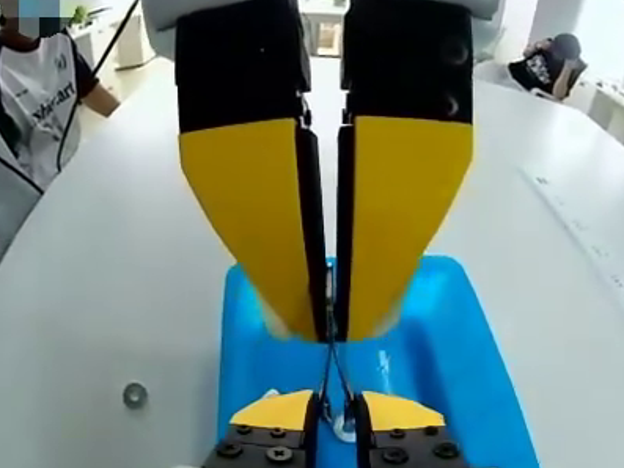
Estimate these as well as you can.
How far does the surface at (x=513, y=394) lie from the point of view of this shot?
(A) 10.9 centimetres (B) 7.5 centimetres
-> (A) 10.9 centimetres
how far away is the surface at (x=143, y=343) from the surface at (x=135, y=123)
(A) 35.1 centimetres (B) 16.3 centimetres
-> (A) 35.1 centimetres
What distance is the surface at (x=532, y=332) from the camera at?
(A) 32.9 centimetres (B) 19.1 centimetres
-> (B) 19.1 centimetres
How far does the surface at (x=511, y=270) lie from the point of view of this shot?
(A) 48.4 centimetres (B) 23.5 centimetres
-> (B) 23.5 centimetres
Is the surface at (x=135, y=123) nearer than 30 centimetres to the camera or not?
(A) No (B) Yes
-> (A) No
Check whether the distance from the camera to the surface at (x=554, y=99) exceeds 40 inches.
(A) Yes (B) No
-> (A) Yes
